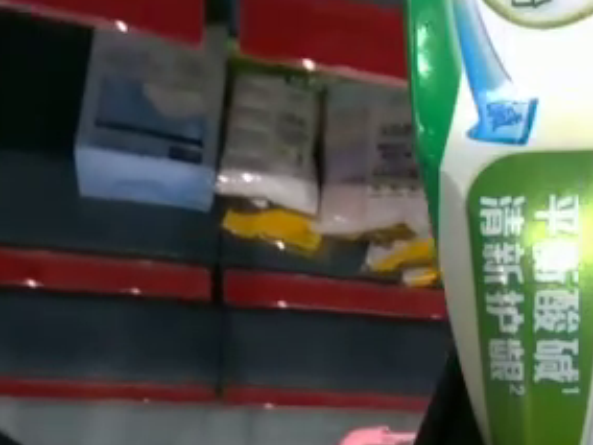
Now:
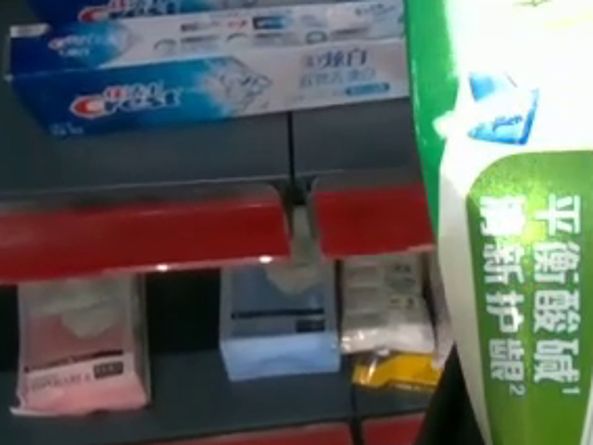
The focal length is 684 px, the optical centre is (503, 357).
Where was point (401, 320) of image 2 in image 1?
[287, 173]
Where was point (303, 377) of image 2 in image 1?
[168, 209]
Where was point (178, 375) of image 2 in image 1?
[16, 173]
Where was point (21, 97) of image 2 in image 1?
out of view
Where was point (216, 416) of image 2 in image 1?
[57, 229]
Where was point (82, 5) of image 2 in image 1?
out of view
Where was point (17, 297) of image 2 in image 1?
out of view
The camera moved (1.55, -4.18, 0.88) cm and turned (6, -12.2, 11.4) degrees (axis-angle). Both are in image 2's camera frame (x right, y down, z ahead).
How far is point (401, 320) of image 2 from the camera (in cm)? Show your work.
Same point in image 1: (287, 173)
Lens distortion: small
With the camera's turn undone = (287, 173) rotated by (-6, 12.2, -11.4) degrees = (418, 283)
Shift in y = 283 − 320 = -37 px
Pixels from centre = 283 − 357 = -74 px
Depth = (focal length × move down − pixels from centre × move ahead) / shift = (684 × (-4.18) − (-74) × 0.88) / (-37) = (-2859.12 − (-65.12)) / (-37) = -2794 / (-37) = 75.5 cm
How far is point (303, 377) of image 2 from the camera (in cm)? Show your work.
Same point in image 1: (168, 209)
Lens distortion: small
With the camera's turn undone = (168, 209) rotated by (-6, 12.2, -11.4) degrees = (323, 340)
Shift in y = 340 − 377 = -37 px
Pixels from centre = 340 − 357 = -17 px
Depth = (focal length × move down − pixels from centre × move ahead) / shift = (684 × (-4.18) − (-17) × 0.88) / (-37) = (-2859.12 − (-14.96)) / (-37) = -2844.16 / (-37) = 76.9 cm
